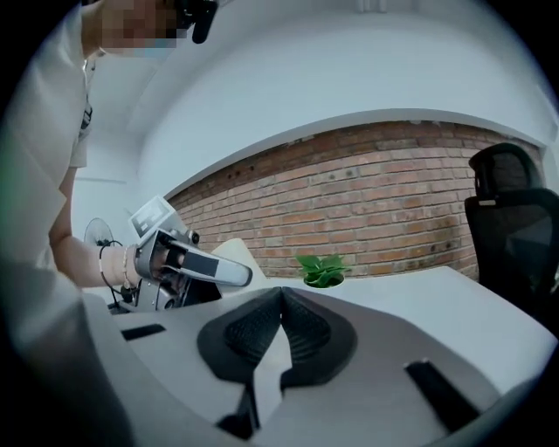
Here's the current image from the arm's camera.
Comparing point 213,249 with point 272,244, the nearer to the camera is point 272,244.
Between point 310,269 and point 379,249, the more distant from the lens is point 379,249.
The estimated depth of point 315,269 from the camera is 0.319 metres.
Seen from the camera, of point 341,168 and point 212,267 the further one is point 341,168.
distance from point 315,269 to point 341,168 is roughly 0.515 metres
